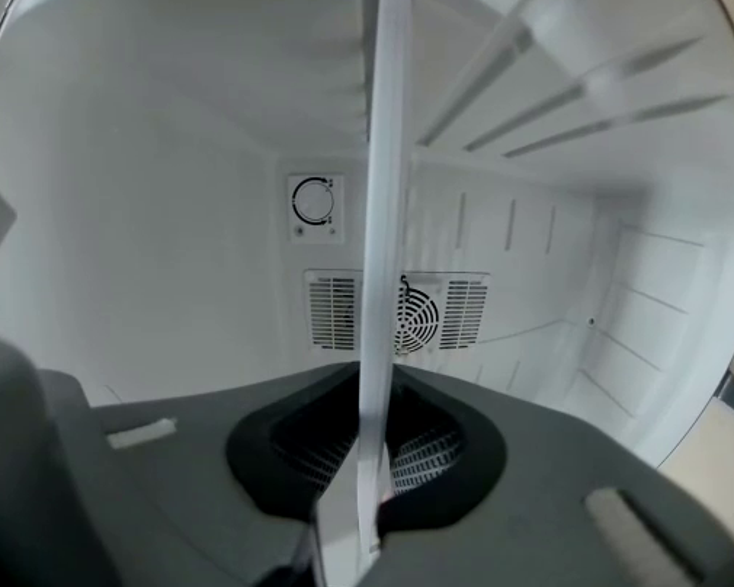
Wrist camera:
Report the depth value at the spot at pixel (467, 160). Roughly 17.5 cm from the viewpoint.
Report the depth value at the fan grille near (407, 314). Roughly 24.1 cm from the viewpoint.
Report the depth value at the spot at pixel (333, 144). Roughly 16.2 cm from the viewpoint.
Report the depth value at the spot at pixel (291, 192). Roughly 19.4 cm from the viewpoint.
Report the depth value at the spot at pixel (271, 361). Roughly 25.7 cm from the viewpoint.
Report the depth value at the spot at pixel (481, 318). Roughly 24.4 cm from the viewpoint.
